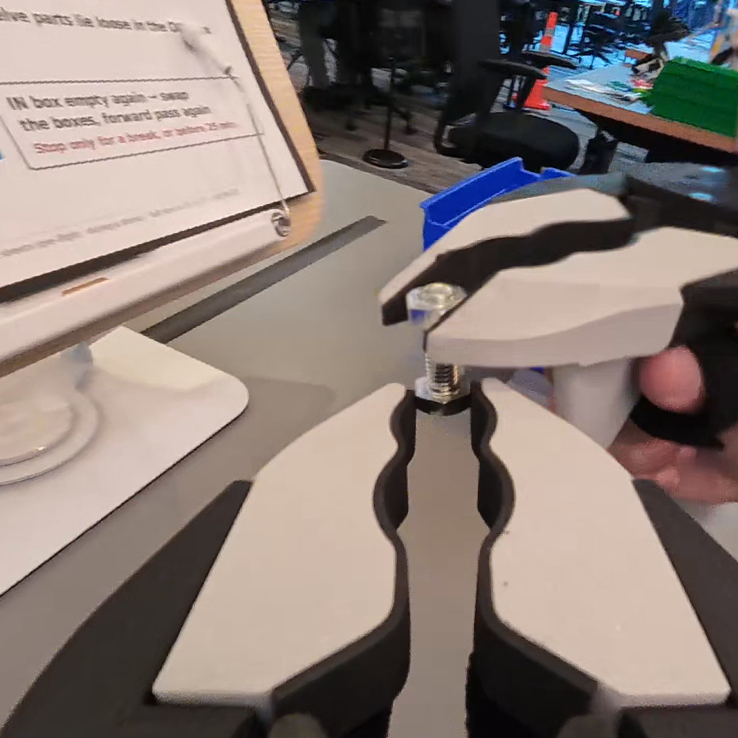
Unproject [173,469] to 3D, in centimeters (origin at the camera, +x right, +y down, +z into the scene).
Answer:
(-10.6, 6.0, 33.3)

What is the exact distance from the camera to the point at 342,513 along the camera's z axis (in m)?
0.087

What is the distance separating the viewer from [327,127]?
146.94 inches

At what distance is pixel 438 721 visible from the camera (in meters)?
0.221

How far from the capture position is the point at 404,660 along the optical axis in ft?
0.240

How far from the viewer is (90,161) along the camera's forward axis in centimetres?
24.4

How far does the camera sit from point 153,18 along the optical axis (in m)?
0.279

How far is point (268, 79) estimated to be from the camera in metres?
0.331

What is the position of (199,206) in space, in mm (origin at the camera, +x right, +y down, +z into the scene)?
(-72, -71, 278)

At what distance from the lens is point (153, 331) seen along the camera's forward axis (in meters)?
0.446

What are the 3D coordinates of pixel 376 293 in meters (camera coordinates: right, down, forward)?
(0.015, -0.066, 0.532)

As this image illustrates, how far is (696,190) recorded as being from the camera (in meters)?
0.163
